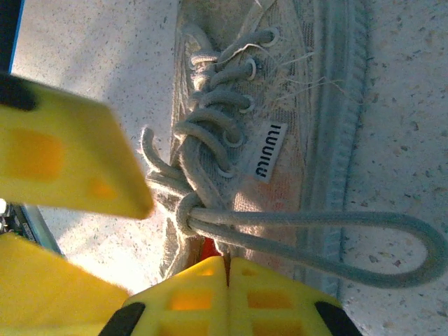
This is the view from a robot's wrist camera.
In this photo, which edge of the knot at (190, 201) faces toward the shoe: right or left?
right
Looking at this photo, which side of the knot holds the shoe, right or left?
right
